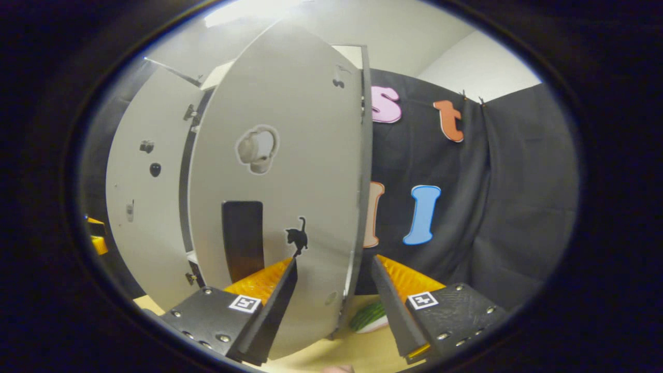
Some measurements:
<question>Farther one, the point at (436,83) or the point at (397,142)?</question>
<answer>Of the two, the point at (436,83) and the point at (397,142), the farther is the point at (436,83).</answer>
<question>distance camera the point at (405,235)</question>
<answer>The distance from the camera to the point at (405,235) comes out to 26.7 inches.</answer>
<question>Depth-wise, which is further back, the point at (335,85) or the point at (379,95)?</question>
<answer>Comparing how far the point at (335,85) and the point at (379,95) are from the camera, the farther is the point at (379,95).</answer>
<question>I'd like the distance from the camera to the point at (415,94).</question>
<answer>The distance from the camera to the point at (415,94) comes out to 24.9 inches.</answer>
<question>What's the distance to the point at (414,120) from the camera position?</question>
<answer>The point at (414,120) is at a depth of 25.2 inches.</answer>
